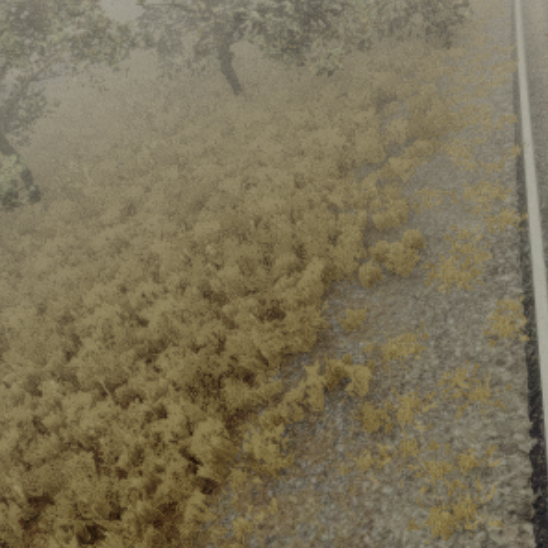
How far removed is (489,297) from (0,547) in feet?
21.4

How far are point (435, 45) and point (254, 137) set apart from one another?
6767mm

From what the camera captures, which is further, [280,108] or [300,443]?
[280,108]

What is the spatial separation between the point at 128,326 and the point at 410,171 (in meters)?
5.91

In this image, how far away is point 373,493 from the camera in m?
6.45

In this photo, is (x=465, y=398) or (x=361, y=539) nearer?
(x=361, y=539)

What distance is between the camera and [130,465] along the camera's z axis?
8309 millimetres

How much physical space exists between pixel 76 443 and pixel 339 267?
4.38 meters

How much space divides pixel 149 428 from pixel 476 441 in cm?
427

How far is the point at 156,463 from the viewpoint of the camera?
7898mm

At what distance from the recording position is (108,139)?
19.3 metres

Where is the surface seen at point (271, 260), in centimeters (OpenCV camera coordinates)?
(1, -28, 1012)

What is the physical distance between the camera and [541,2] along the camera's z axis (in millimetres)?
16929

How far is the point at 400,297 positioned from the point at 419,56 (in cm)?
1034

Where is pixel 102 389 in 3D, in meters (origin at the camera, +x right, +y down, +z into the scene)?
(-2.49, 1.66, 9.94)

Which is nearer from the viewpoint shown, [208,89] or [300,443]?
[300,443]

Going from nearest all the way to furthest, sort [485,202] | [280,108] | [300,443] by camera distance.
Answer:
1. [300,443]
2. [485,202]
3. [280,108]

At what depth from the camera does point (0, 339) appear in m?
12.3

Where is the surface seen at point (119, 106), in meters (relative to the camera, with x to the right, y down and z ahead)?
(-5.46, -6.18, 22.09)

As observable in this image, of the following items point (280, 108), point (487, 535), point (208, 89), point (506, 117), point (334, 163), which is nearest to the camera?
point (487, 535)

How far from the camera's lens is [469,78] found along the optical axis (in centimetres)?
1441

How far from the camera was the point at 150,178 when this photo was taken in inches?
610
